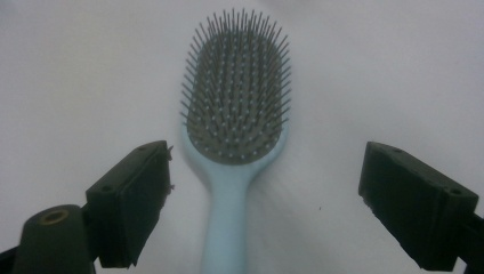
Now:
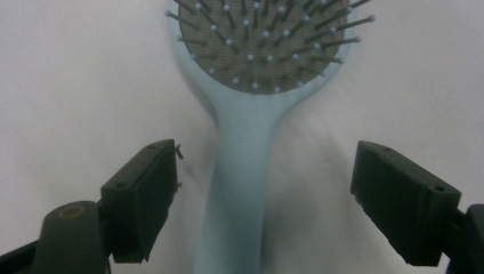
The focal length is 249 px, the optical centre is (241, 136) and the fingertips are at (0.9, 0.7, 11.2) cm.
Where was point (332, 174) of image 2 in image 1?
[295, 222]
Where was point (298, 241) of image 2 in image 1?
out of view
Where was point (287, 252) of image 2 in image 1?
out of view
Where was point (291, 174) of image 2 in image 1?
[265, 223]
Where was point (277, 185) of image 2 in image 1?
[255, 234]
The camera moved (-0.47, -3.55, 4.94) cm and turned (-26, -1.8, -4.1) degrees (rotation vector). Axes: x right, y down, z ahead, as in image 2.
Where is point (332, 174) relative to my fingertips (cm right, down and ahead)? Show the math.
In image 1: (295, 222)
Lens distortion: small
Corrected for the turn = (295, 222) rotated by (26, 1.8, 4.1) degrees = (298, 110)
Disparity in y = 110 - 174 = -64 px
Pixels from centre = 110 - 136 = -26 px
Depth = (focal length × move down - pixels from centre × move ahead) / disparity = (249 × (-3.55) - (-26) × 4.94) / (-64) = (-883.95 - (-128.44)) / (-64) = -755.51 / (-64) = 11.8 cm
Right of the camera = (x - centre x) × depth / focal length = (332 - 241) × 11.8 / 249 = 4.3 cm
Down from the camera = (y - centre y) × depth / focal length = (174 - 136) × 11.8 / 249 = 1.8 cm
From the fingertips = (right, down, depth) - fingertips = (4.3, 1.8, 11.8) - (0.9, 0.7, 11.2) = (3.4, 1.1, 0.6) cm
Between the fingers? maybe
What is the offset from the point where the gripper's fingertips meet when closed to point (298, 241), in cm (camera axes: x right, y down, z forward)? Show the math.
In image 1: out of view, so can't triangulate
Depth ≈ 12.0 cm
Right of the camera = (x - centre x) × depth / focal length = (298 - 241) × 12.0 / 249 = 2.7 cm
Down from the camera = (y - centre y) × depth / focal length = (241 - 136) × 12.0 / 249 = 5.1 cm
From the fingertips = (right, down, depth) - fingertips = (2.7, 5.1, 12.0) - (0.9, 0.7, 11.2) = (1.8, 4.4, 0.8) cm
Between the fingers? no
